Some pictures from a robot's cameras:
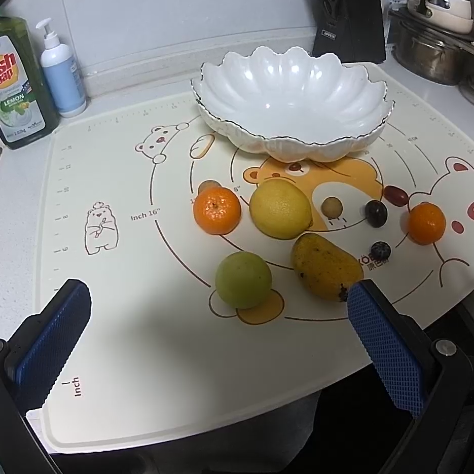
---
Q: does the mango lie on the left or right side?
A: right
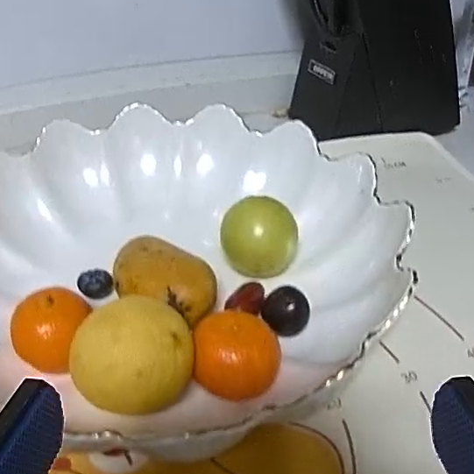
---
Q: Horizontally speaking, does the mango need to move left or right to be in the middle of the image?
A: right
